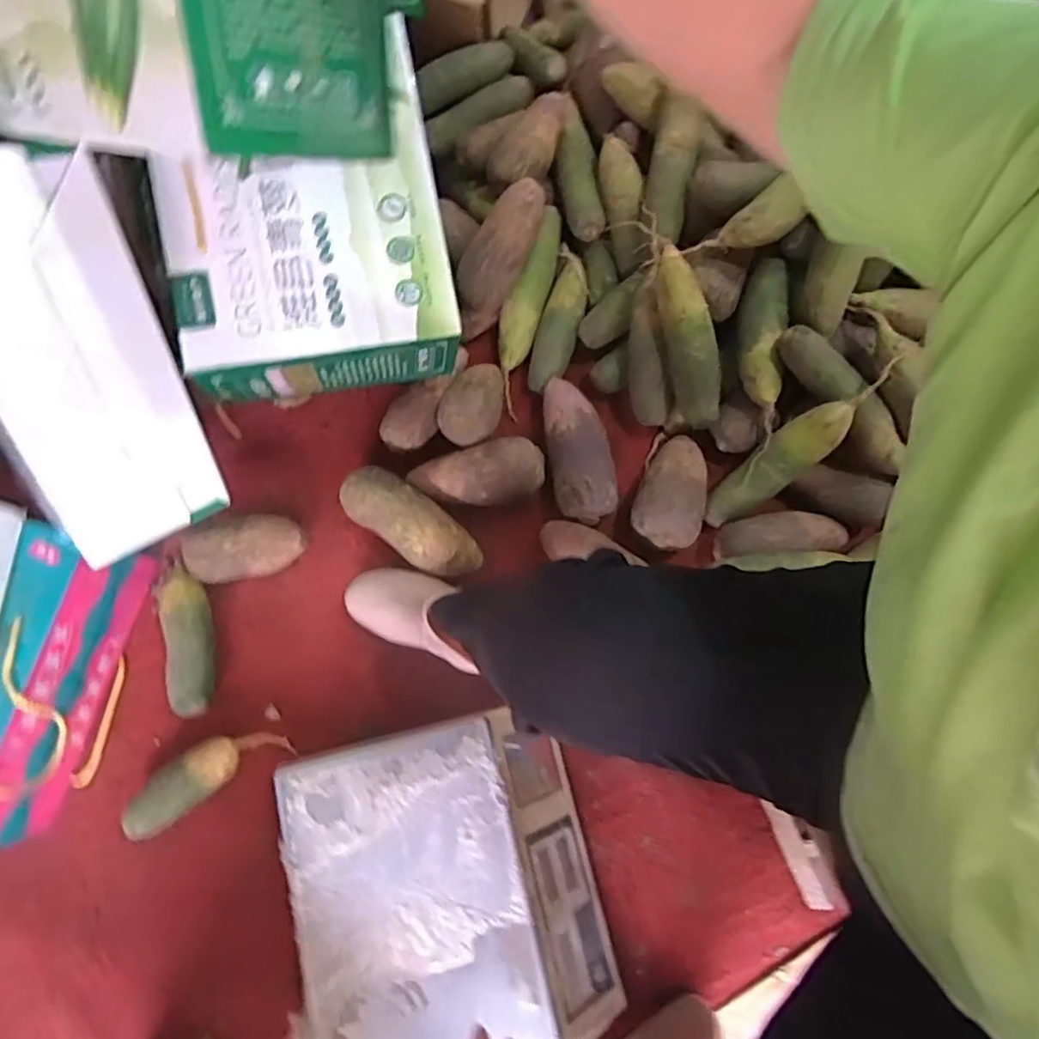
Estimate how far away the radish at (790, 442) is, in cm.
72.7
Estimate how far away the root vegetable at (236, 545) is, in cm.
76.6
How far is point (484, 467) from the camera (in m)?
0.756
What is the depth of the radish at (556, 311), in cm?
84.0
